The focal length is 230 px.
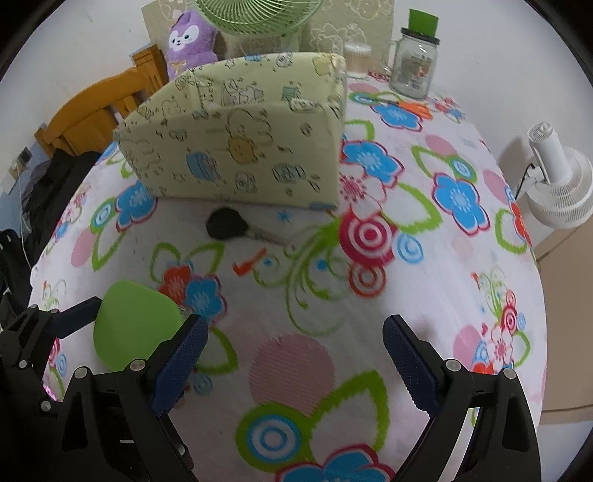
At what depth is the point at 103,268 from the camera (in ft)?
0.60

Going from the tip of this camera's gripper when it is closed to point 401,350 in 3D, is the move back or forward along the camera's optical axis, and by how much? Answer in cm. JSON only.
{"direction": "back", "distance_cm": 3.8}

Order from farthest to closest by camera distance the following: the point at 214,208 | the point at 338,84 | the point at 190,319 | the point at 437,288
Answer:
the point at 214,208 > the point at 437,288 > the point at 338,84 > the point at 190,319

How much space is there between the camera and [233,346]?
0.15 metres

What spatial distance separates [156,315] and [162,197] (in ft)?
0.49

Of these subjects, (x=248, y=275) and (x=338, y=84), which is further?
(x=248, y=275)

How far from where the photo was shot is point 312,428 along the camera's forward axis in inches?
4.70

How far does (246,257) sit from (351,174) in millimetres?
131

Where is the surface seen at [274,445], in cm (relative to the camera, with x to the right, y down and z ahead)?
(-1.4, 13.0, 11.4)

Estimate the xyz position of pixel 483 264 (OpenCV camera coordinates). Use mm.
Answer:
(179, 10, 162)

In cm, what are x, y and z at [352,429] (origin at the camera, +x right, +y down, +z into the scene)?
(3.9, 11.8, 11.6)

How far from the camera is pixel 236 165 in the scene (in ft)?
0.51

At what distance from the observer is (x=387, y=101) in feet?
0.98

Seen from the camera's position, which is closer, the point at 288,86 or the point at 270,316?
the point at 270,316

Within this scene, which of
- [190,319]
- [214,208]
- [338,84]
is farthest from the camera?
[214,208]

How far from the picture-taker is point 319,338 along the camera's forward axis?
0.15 metres

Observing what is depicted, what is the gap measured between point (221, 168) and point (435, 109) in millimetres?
393

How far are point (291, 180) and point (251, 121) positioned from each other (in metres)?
0.06

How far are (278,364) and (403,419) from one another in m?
0.10

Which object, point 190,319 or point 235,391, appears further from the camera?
point 235,391

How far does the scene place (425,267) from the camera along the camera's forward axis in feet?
0.54

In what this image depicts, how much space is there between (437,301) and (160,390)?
0.18 m

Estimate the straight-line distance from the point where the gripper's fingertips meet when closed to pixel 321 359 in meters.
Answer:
0.04

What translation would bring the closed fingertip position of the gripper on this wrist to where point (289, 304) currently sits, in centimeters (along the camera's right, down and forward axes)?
(-0.5, 0.0, 3.2)

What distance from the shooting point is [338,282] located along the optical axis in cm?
16.6

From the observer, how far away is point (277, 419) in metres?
0.12

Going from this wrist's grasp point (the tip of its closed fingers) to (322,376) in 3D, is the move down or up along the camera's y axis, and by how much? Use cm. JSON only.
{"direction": "down", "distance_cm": 4.5}
